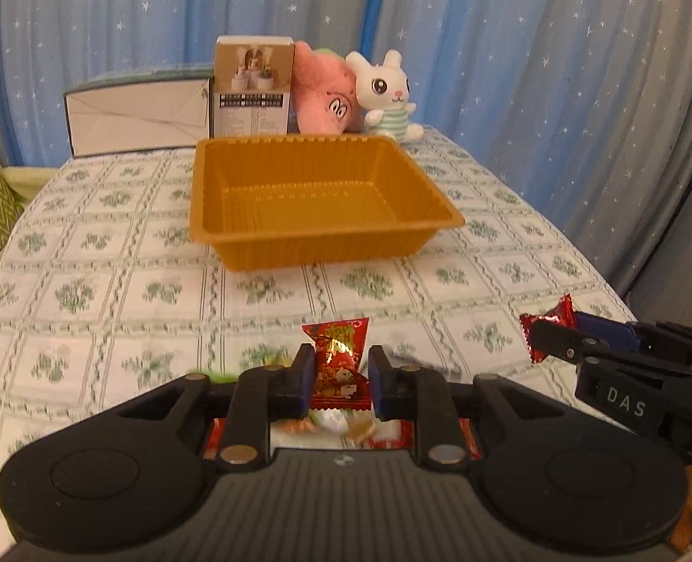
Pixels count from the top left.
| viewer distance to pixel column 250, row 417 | 3 in. |
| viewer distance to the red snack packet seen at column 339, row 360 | 6 in. |
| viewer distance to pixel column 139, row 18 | 23 in. |
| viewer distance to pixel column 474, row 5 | 25 in. |
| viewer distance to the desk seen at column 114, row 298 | 11 in. |
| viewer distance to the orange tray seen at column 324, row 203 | 18 in. |
